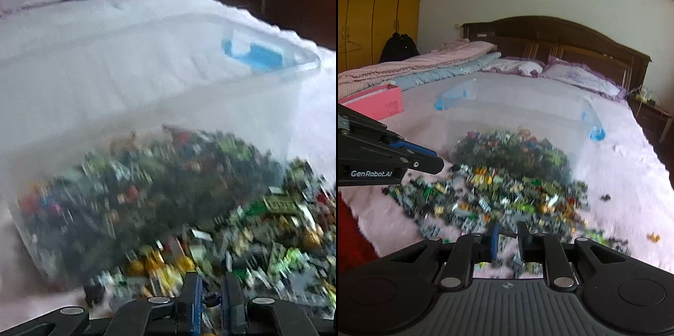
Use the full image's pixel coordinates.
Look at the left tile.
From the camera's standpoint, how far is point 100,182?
0.27 m

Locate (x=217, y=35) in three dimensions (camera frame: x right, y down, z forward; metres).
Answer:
(0.053, -0.149, 0.430)

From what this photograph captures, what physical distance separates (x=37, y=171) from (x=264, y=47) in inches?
9.73

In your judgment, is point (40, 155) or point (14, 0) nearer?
point (40, 155)

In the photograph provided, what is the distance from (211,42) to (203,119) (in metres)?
0.19

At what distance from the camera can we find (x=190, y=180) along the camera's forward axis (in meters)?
0.32

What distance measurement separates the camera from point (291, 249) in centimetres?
31.3

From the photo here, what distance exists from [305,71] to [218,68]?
0.503 ft

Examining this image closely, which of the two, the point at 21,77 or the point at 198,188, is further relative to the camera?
the point at 21,77

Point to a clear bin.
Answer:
[140,120]

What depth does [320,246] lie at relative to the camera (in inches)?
12.26

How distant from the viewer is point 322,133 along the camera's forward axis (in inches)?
18.31

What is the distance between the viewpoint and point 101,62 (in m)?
0.41

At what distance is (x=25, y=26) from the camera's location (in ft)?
3.85

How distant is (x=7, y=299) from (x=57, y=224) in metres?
0.09

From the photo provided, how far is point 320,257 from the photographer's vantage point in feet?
0.99

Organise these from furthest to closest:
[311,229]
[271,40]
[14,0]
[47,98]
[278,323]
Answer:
[14,0], [47,98], [271,40], [311,229], [278,323]

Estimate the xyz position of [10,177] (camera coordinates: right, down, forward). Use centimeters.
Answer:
(-9.8, 0.5, 23.6)
